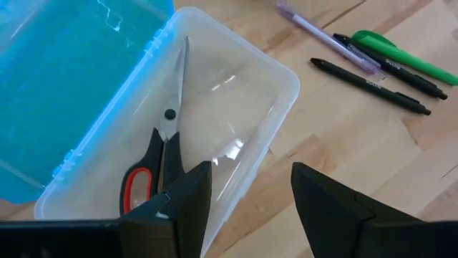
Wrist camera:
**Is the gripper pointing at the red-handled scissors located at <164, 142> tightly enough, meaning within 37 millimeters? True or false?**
False

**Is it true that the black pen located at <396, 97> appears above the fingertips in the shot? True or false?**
True

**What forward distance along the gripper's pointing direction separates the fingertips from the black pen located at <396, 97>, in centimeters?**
15.8 centimeters

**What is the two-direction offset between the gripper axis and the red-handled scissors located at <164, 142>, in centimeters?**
Left: 7.6 centimeters, then down: 3.2 centimeters

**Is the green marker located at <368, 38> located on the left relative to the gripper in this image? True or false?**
False

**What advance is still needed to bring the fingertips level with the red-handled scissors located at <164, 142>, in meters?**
0.115 meters

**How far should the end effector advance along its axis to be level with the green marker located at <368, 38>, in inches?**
7.3 inches

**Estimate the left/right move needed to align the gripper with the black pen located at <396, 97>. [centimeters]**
Right: 17.4 centimeters

